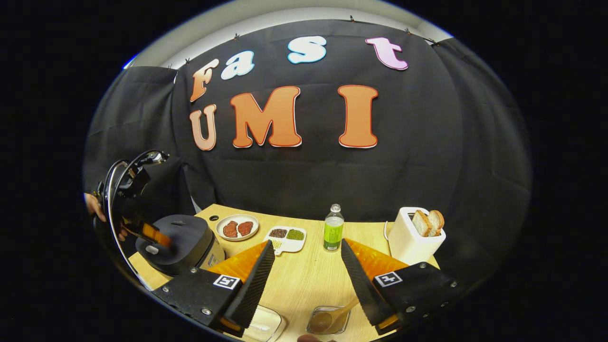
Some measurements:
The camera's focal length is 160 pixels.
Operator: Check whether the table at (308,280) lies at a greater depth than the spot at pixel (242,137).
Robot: no
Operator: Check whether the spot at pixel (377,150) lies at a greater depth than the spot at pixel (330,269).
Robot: yes
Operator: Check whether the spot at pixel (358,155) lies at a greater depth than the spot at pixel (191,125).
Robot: no
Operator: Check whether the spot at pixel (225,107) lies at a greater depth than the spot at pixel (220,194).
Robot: no
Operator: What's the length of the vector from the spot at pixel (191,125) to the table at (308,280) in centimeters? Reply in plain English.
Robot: I'd say 107.4 centimetres.
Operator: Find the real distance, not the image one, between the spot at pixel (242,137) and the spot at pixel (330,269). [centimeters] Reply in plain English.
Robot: 71.9 centimetres or so.
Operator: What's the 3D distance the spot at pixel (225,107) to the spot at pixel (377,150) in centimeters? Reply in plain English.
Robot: Looks like 76.2 centimetres.
